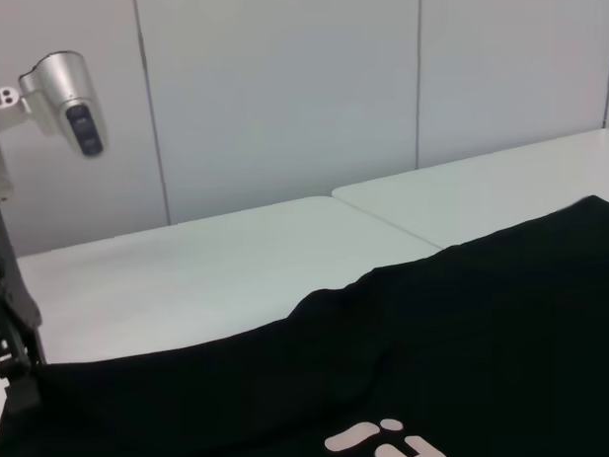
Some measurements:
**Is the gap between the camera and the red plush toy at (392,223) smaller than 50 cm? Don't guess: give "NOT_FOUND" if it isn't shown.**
NOT_FOUND

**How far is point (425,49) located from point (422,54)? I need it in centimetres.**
0.8

